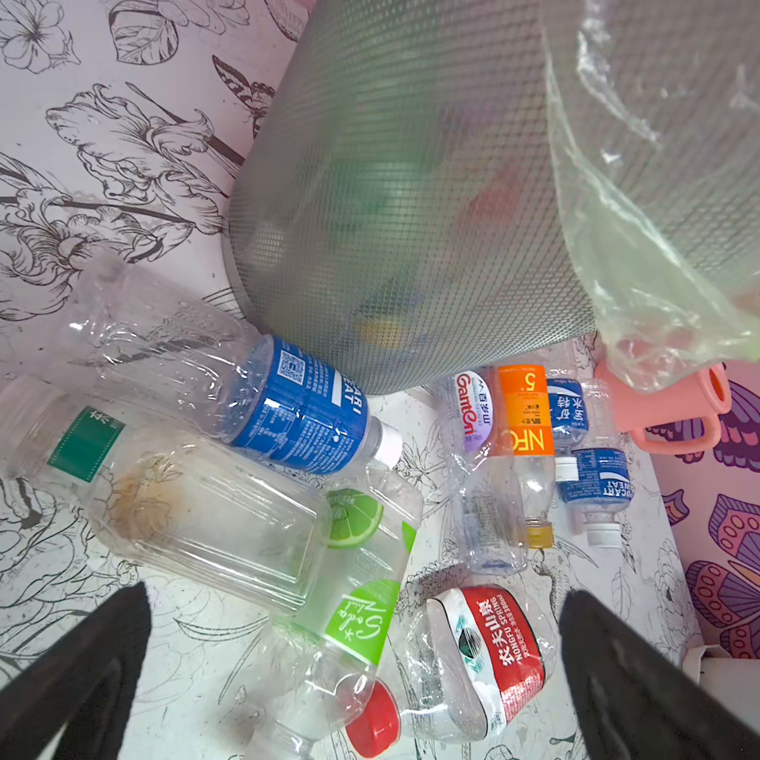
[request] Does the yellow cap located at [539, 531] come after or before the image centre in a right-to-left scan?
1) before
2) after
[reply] 1) before
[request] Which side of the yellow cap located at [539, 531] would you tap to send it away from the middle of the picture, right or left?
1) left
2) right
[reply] 1) left
